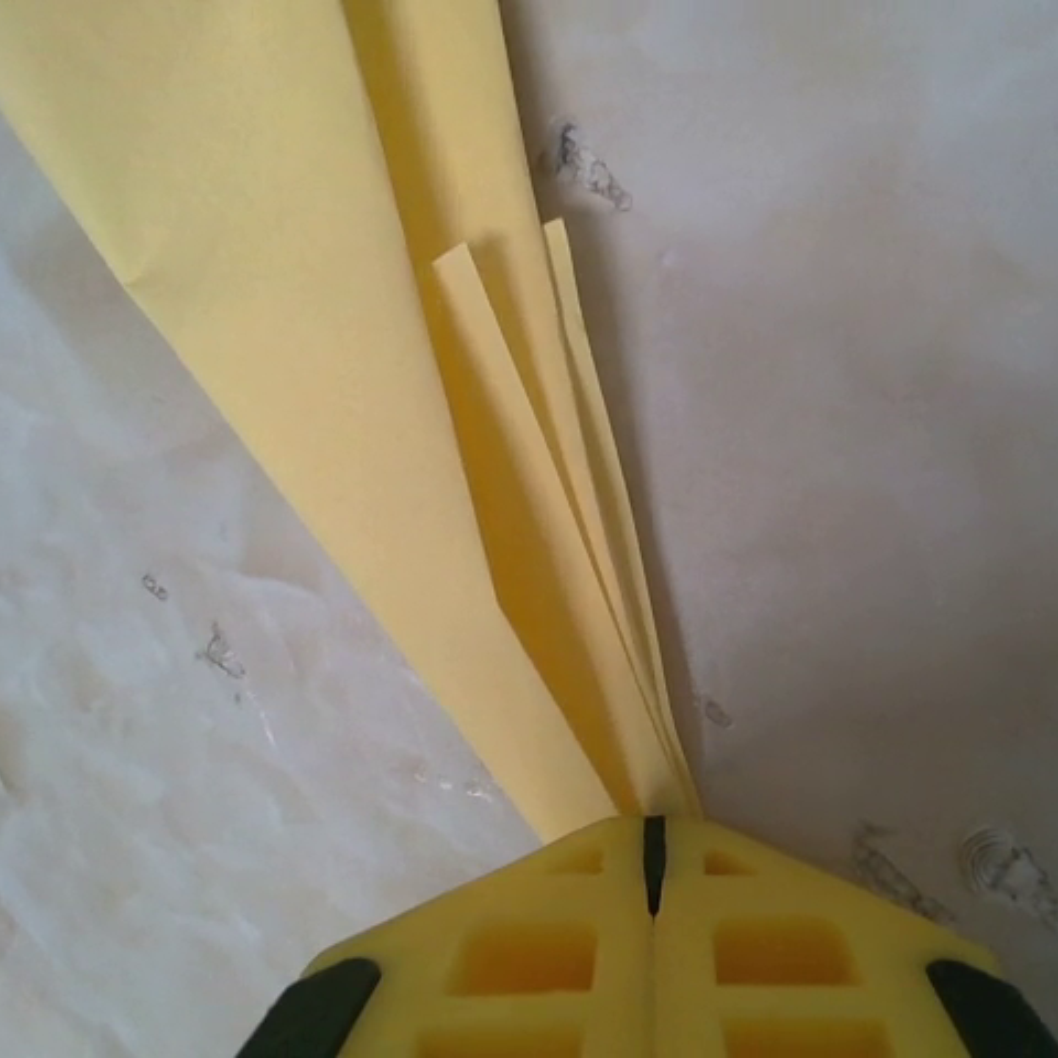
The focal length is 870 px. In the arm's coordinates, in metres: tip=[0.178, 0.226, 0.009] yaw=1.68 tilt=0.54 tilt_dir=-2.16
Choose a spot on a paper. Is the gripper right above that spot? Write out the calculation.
Paper: at (272, 164)
Spot straight below the gripper: (667, 856)
Error right in the picture ≈ -0.048 m
Error up in the picture ≈ 0.078 m
Picture right, in the arm's axes = (cos(yaw), sin(yaw)) = (cos(1.68), sin(1.68)) = (-0.109, 0.994)
Picture up, in the arm's axes = (-sin(yaw), cos(yaw)) = (-0.994, -0.109)
Move = error right × picture right + error up × picture up = -0.048 × (-0.109, 0.994) + 0.078 × (-0.994, -0.109) = (-0.072, -0.056) m
New position = tip + move = (0.178, 0.226) + (-0.072, -0.056) = (0.106, 0.170) m
Distance to move = √((-0.072)² + (-0.056)²) = 0.091 m
Lined up (within 0.02 m)? 0.091 ≥ 0.02, so no
